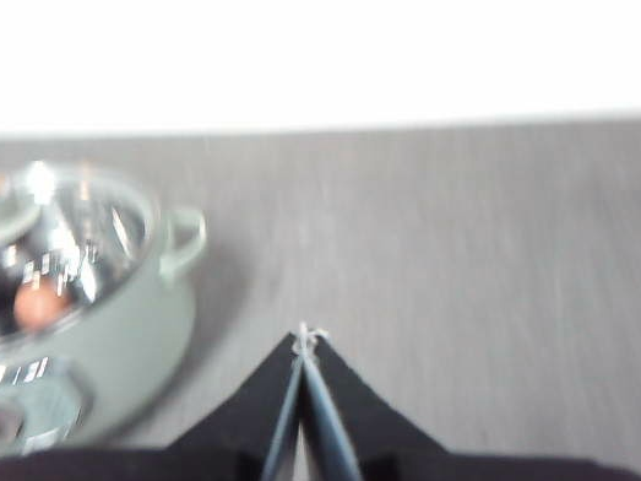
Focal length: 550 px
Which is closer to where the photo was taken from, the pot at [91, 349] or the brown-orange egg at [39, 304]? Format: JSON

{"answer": "pot"}

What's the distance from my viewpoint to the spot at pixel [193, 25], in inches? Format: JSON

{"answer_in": 29.8}

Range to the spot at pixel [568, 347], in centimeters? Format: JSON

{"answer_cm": 48.2}

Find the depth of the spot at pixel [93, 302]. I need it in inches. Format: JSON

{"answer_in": 15.3}

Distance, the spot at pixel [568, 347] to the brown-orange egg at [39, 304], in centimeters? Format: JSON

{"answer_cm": 45.5}

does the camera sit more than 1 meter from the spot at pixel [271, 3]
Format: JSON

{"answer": false}

